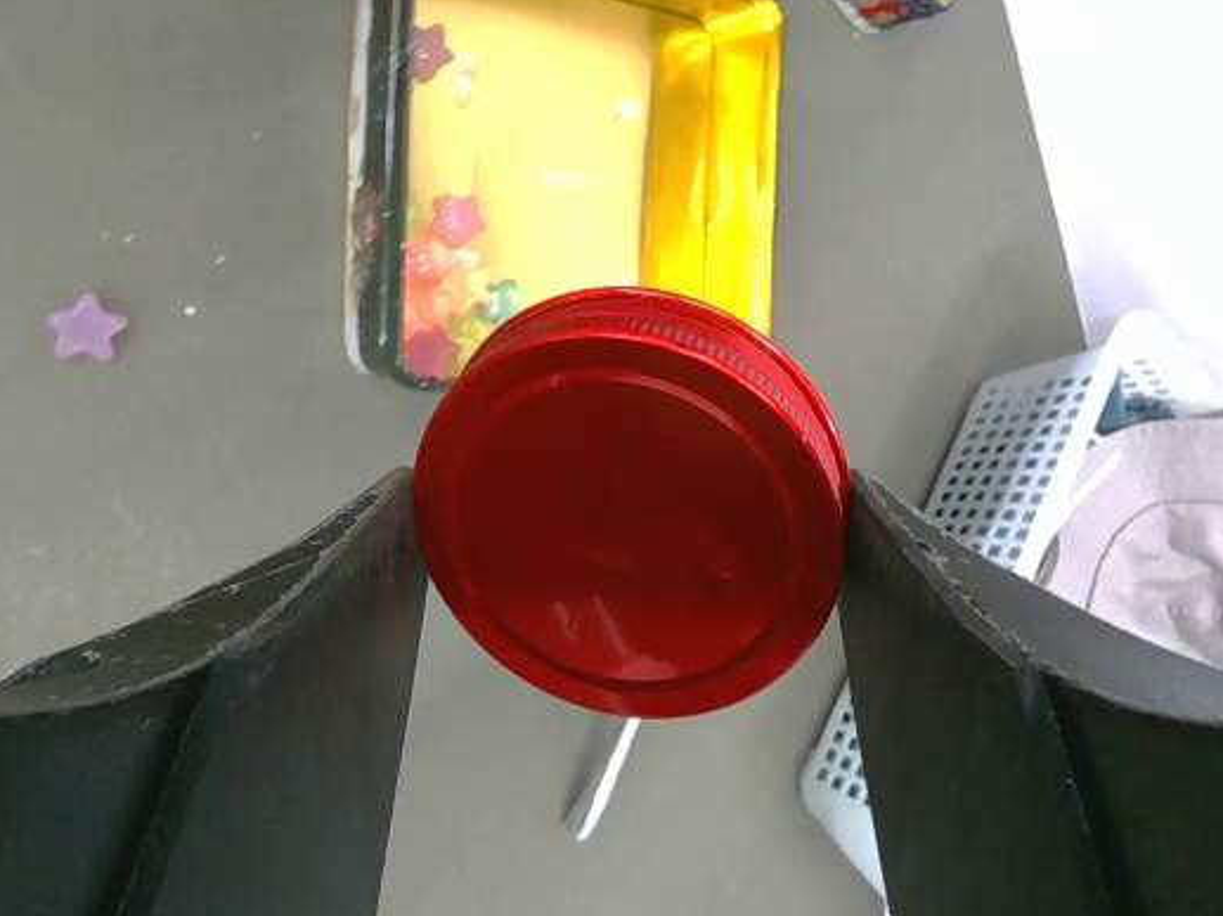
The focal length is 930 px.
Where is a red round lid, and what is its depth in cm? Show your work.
Position in the image: (630, 479)
Endpoints: (457, 383), (821, 626)
Size in pixels = √((821 - 457)² + (626 - 383)²) = 438 px
Real size ≈ 6.0 cm
Depth = focal length × real size / size in pixels = 930 × 6.0 / 438 = 12.7 cm
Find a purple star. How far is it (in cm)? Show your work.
Position in the image: (83, 330)
Endpoints: (85, 353), (89, 294)
Size in pixels = √((89 - 85)² + (353 - 294)²) = 59 px
Real size ≈ 1.9 cm
Depth = focal length × real size / size in pixels = 930 × 1.9 / 59 = 29.9 cm
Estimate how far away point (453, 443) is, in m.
0.124
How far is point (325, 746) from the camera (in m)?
0.093
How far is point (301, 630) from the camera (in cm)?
8.6
